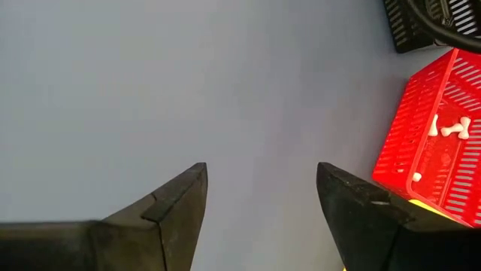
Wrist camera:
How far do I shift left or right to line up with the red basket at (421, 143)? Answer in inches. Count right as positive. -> 5.4
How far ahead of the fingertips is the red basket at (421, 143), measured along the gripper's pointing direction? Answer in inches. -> 3.4
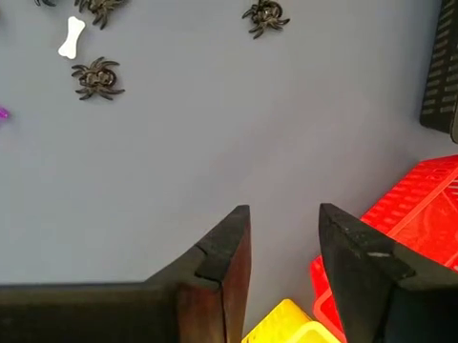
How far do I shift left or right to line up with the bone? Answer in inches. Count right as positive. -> -5.0
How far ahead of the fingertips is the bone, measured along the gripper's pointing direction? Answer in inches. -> 4.6
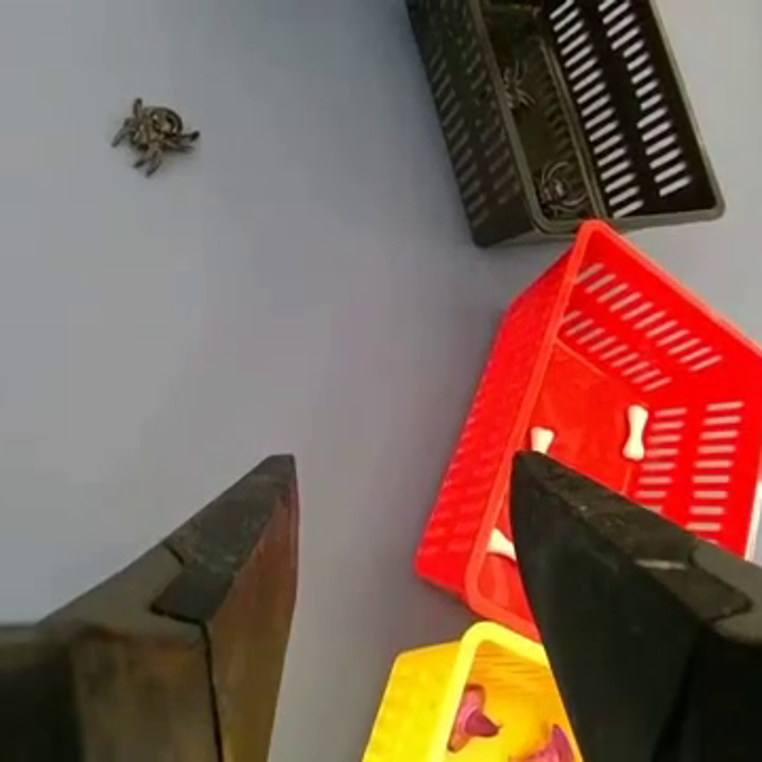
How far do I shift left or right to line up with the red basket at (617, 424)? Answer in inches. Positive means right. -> 4.6
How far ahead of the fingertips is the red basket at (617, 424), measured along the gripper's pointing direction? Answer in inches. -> 7.6
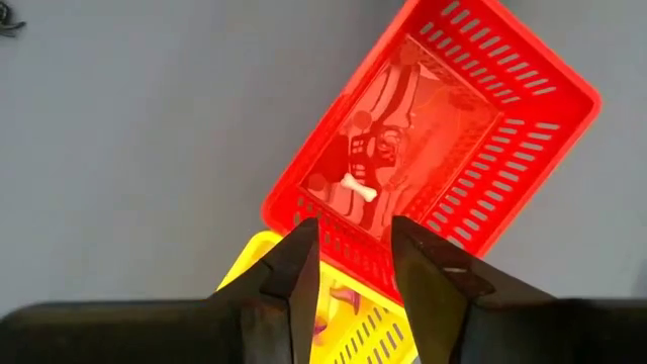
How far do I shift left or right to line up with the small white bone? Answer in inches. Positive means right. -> 0.5
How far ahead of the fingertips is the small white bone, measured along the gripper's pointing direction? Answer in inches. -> 4.2
